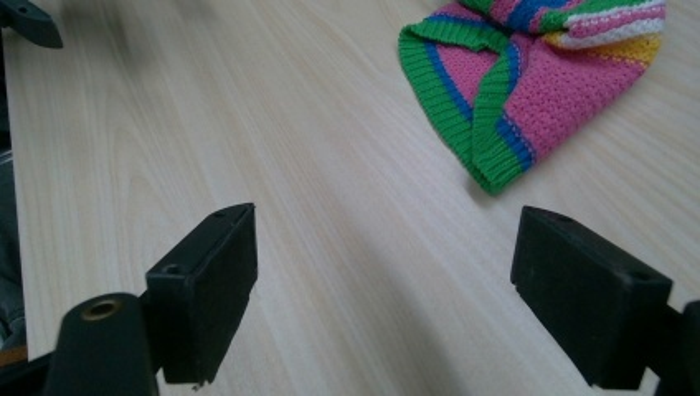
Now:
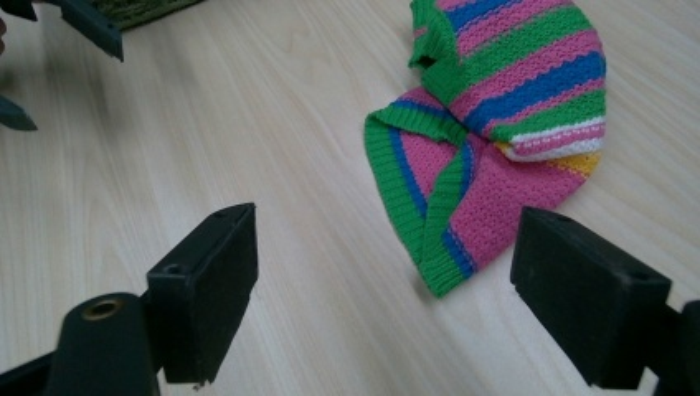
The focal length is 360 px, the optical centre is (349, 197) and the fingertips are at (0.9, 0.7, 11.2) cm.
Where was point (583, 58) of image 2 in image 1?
out of view
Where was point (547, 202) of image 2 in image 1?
[606, 90]
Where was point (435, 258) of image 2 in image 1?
[488, 150]
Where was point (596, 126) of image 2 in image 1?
[657, 7]
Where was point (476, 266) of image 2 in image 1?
[535, 154]
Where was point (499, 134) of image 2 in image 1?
[551, 19]
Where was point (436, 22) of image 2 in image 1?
out of view
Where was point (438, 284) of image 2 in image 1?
[494, 175]
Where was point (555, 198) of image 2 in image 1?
[614, 88]
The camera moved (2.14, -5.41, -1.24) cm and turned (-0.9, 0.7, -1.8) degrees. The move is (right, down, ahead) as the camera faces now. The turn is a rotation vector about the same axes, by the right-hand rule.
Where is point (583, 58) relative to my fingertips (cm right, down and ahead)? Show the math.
Same point in image 1: out of view, so can't triangulate
Depth by eye ≈ 18.9 cm
Right of the camera ≈ 12.4 cm
Down from the camera ≈ -7.4 cm
Offset = (right, down, depth) − fingertips = (12.4, -7.4, 18.9) − (0.9, 0.7, 11.2) = (11.5, -8.1, 7.7) cm
Between the fingers? no
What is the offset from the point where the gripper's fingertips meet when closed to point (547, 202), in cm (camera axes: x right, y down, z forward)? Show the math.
Same point in image 1: (606, 90)
Lens distortion: small
Corrected for the turn = (606, 90) rotated by (0.9, -0.7, 1.8) degrees = (604, 93)
Disparity in y = 93 − 202 = -109 px
Pixels from centre = 93 − 197 = -104 px
Depth = (focal length × move down − pixels from centre × move ahead) ÷ disparity = (360 × (-5.41) − (-104) × (-1.24)) ÷ (-109) = (-1947.6 − 128.96) ÷ (-109) = -2076.56 ÷ (-109) = 19.1 cm
Right of the camera = (x − centre x) × depth ÷ focal length = (547 − 349) × 19.1 ÷ 360 = 10.5 cm
Down from the camera = (y − centre y) × depth ÷ focal length = (202 − 197) × 19.1 ÷ 360 = 0.3 cm
Offset = (right, down, depth) − fingertips = (10.5, 0.3, 19.1) − (0.9, 0.7, 11.2) = (9.6, -0.4, 7.9) cm
Between the fingers? no
